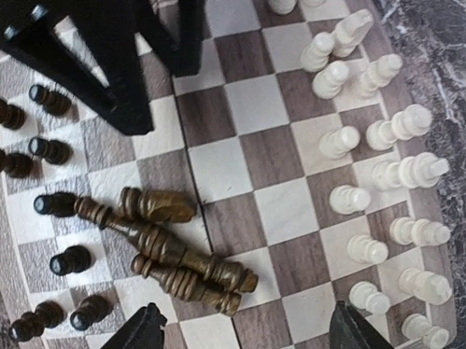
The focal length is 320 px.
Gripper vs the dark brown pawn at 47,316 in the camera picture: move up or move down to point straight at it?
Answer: down
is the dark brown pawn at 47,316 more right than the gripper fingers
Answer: No.
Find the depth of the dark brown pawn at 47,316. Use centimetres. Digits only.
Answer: 14.0
